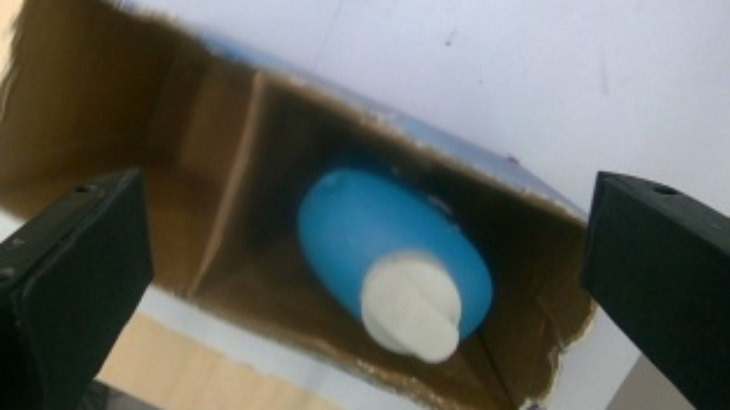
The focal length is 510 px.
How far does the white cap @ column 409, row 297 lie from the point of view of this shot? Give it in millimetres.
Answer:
About 164 mm.
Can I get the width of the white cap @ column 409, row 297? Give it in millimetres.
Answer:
About 32 mm.
